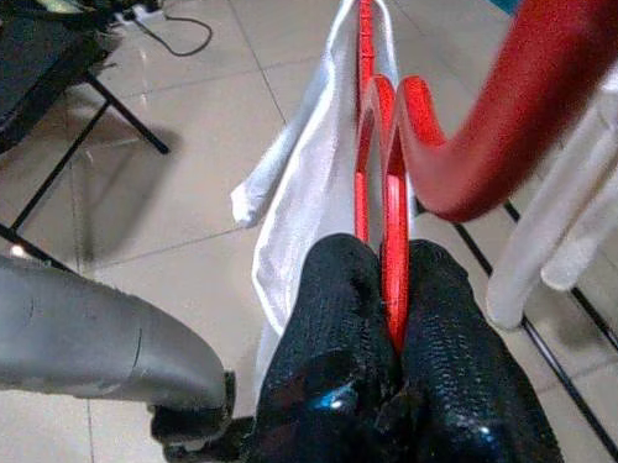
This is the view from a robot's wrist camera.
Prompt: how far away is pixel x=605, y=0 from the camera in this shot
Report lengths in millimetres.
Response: approximately 69 millimetres

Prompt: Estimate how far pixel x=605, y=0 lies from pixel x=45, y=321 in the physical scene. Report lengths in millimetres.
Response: approximately 384 millimetres

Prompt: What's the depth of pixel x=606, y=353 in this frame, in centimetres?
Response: approximately 90.2 centimetres

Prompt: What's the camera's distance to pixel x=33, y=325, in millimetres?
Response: approximately 355 millimetres

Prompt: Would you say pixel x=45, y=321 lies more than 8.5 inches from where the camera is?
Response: yep

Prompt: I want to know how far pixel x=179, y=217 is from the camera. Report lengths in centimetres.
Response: approximately 109.9 centimetres

